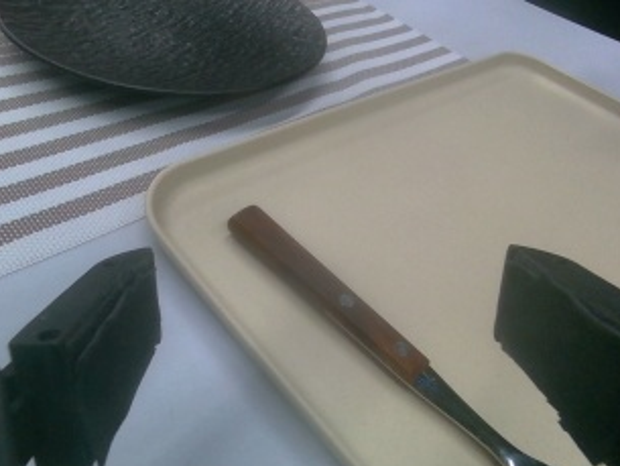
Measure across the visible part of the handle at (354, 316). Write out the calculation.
Real size ≈ 9.7 cm
Edge pixels: (237, 213), (419, 373)
Size in pixels = √((419 - 237)² + (373 - 213)²) = 242 px
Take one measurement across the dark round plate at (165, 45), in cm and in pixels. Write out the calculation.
Real size ≈ 18.2 cm
Edge pixels: (21, 47), (324, 47)
Size in pixels = 324 - 21 = 303 px
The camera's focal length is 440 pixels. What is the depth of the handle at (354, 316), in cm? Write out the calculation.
Distance = focal length × real size / size in pixels = 440 × 9.7 / 242 = 17.6 cm
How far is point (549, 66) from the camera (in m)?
0.379
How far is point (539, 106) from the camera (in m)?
0.345
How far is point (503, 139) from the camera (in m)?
0.301
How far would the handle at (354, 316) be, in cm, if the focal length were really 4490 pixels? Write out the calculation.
Distance = focal length × real size / size in pixels = 4490 × 9.7 / 242 = 180.0 cm
